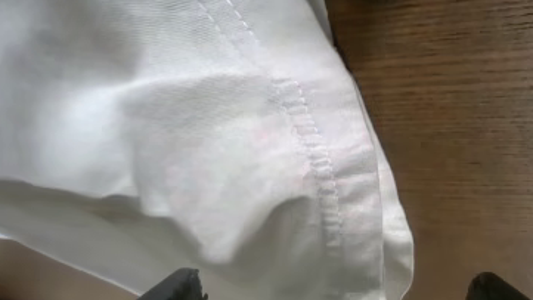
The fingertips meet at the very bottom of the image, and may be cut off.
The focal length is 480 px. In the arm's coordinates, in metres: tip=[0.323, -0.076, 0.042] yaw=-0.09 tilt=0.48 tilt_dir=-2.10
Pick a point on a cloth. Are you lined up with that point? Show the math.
Cloth: pixel (117, 118)
Spot straight below the gripper: (375, 115)
Offset right in the image: about -0.073 m
Offset up in the image: about -0.010 m
Image right, in the arm's axes = (cos(yaw), sin(yaw)) = (cos(-0.09), sin(-0.09)) = (0.996, -0.090)
Image up, in the arm's axes = (-sin(yaw), cos(yaw)) = (0.090, 0.996)
Move = offset right * image right + offset up * image up = -0.073 * (0.996, -0.090) + (-0.010) * (0.090, 0.996) = (-0.074, -0.003) m
Goal = tip + move = (0.323, -0.076) + (-0.074, -0.003) = (0.249, -0.079) m
Length of the move = sqrt((-0.074)^2 + (-0.003)^2) = 0.074 m
Lined up (within 0.02 m)? 0.074 >= 0.02, so no
